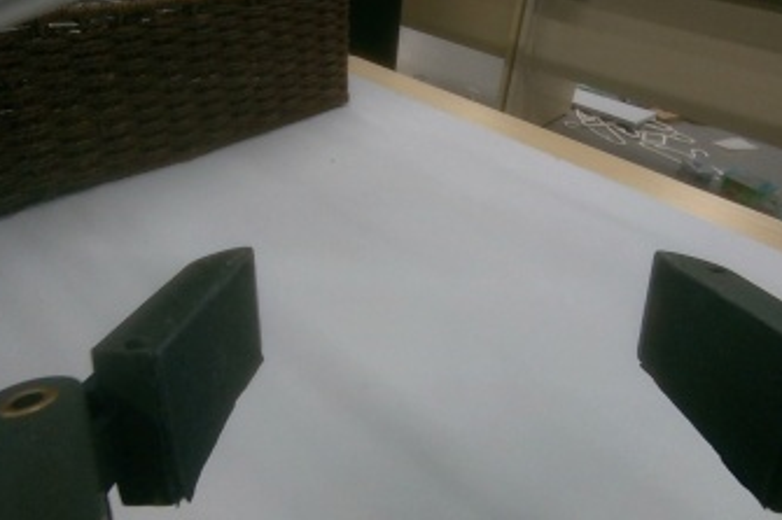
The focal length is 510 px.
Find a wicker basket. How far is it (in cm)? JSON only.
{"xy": [124, 85], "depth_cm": 35.1}
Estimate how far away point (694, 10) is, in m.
1.355
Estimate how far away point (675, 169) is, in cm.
190.7
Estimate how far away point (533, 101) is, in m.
2.008
